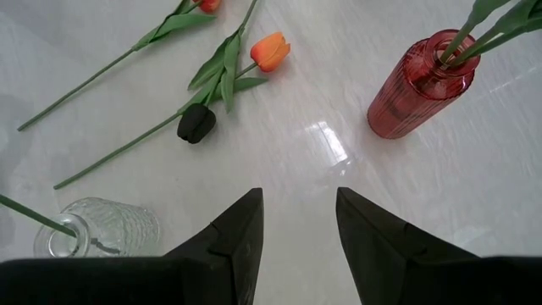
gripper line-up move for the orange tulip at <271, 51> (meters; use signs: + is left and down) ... [+0.01, -0.06]
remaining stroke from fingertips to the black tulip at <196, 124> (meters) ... 0.19
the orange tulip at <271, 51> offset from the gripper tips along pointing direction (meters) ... 0.23
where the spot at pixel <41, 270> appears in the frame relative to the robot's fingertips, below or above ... below
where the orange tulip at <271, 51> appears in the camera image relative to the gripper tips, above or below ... above
